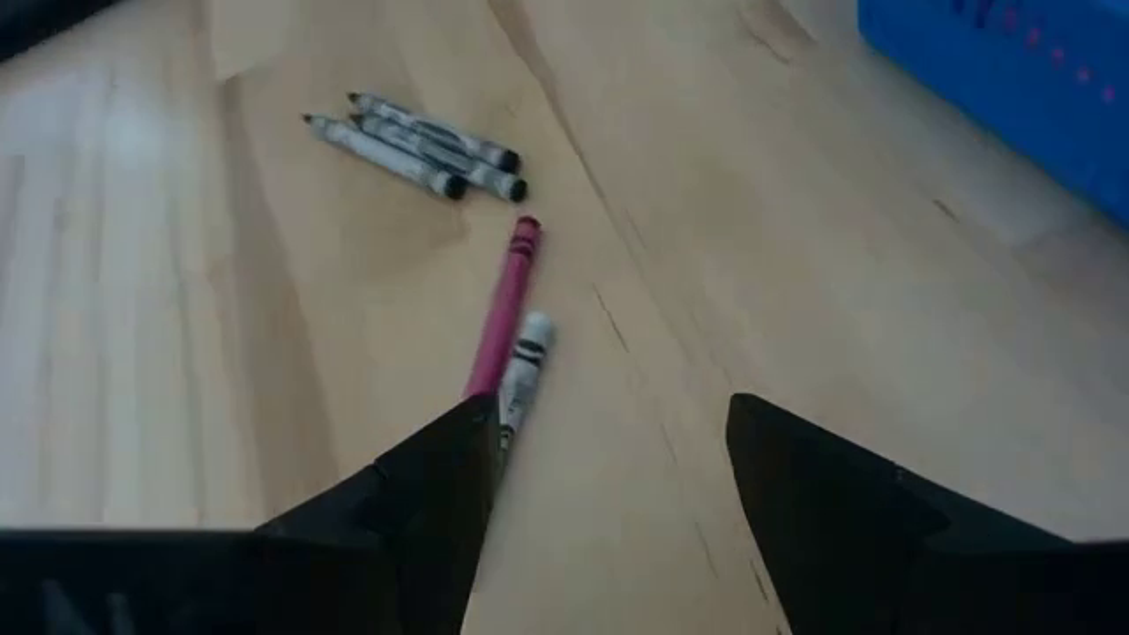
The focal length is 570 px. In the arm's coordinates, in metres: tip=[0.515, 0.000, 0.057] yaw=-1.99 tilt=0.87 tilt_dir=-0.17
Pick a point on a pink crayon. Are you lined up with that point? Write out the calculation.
Pink crayon: at (500, 325)
Going straight down, the gripper lands at: (661, 481)
Offset right in the picture ≈ -0.046 m
Offset up in the picture ≈ 0.049 m
Picture right, in the arm's axes = (cos(yaw), sin(yaw)) = (cos(-1.99), sin(-1.99)) = (-0.407, -0.913)
Picture up, in the arm's axes = (-sin(yaw), cos(yaw)) = (0.913, -0.407)
Move = offset right · picture right + offset up · picture up = -0.046 · (-0.407, -0.913) + 0.049 · (0.913, -0.407) = (0.063, 0.022) m
Goal = tip + move = (0.515, 0.000) + (0.063, 0.022) = (0.578, 0.022) m
Distance to move = √(0.063² + 0.022²) = 0.067 m
Lined up (within 0.02 m)? 0.067 ≥ 0.02, so no
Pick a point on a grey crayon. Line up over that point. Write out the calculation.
Grey crayon: at (523, 367)
Going straight down, the gripper lands at: (661, 481)
Offset right in the picture ≈ -0.038 m
Offset up in the picture ≈ 0.033 m
Picture right, in the arm's axes = (cos(yaw), sin(yaw)) = (cos(-1.99), sin(-1.99)) = (-0.407, -0.913)
Picture up, in the arm's axes = (-sin(yaw), cos(yaw)) = (0.913, -0.407)
Move = offset right · picture right + offset up · picture up = -0.038 · (-0.407, -0.913) + 0.033 · (0.913, -0.407) = (0.046, 0.021) m
Goal = tip + move = (0.515, 0.000) + (0.046, 0.021) = (0.561, 0.021) m
Distance to move = √(0.046² + 0.021²) = 0.051 m
Lined up before the move (within 0.02 m)? 0.051 ≥ 0.02, so no
